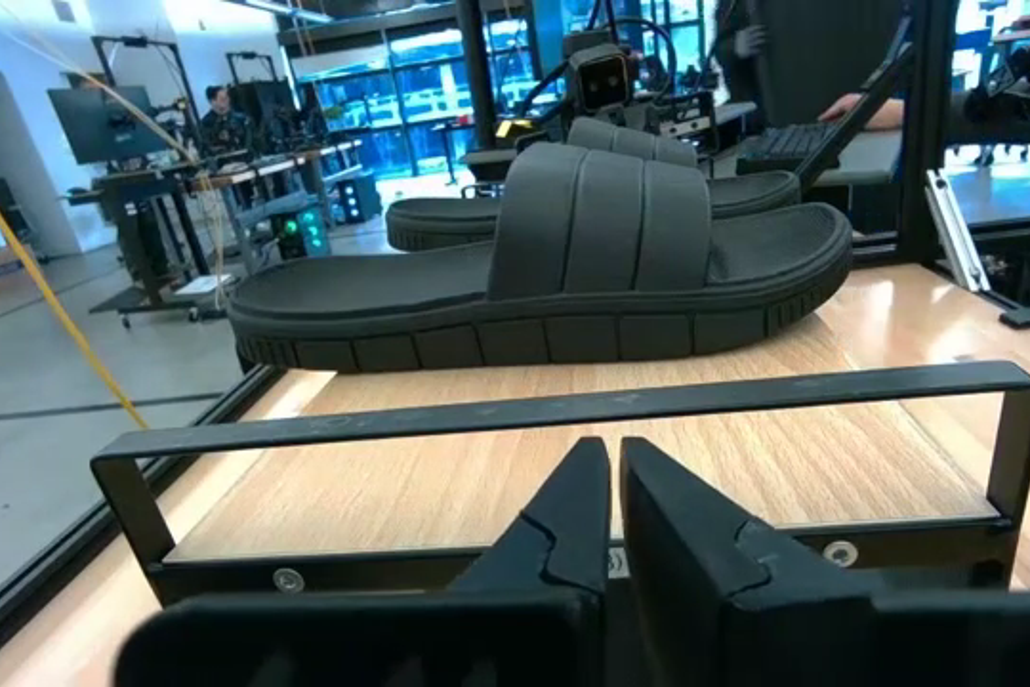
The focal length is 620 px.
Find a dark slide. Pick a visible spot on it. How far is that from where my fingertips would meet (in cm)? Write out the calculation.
Where the fingertips would meet: pixel (610, 458), depth ≈ 11.0 cm
Dark slide: pixel (617, 277), depth ≈ 18.9 cm
Forward = object depth - fingertip depth = 18.9 - 11.0 = 7.9 cm
Right of the fingertips ≈ 1.0 cm
Down from the fingertips ≈ -4.1 cm
Straight-line distance = sqrt(forward^2 + right^2 + down^2) = sqrt(7.9^2 + 1.0^2 + (-4.1)^2) = 9.0 cm
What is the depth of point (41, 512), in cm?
214.6
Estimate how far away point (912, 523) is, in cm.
11.9
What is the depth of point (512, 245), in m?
0.19
